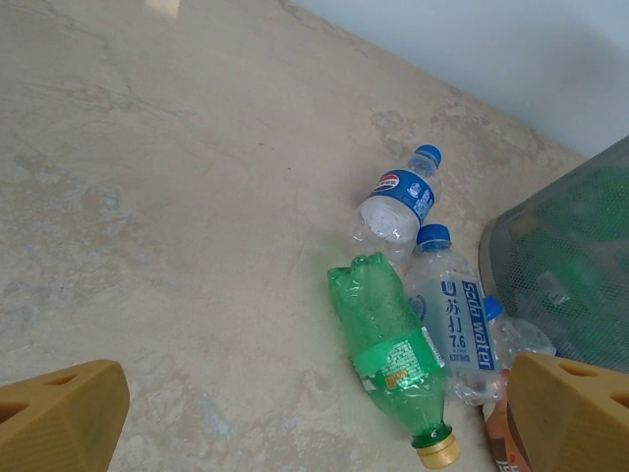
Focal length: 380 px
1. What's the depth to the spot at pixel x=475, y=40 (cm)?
approximately 53.5 centimetres
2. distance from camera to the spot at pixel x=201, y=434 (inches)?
approximately 9.7 inches
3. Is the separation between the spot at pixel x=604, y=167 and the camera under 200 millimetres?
no
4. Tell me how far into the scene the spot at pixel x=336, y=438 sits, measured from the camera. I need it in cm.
approximately 28.4 centimetres
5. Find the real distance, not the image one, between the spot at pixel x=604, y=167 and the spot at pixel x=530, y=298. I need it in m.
approximately 0.137 metres
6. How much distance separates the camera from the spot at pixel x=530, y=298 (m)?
approximately 0.374 metres
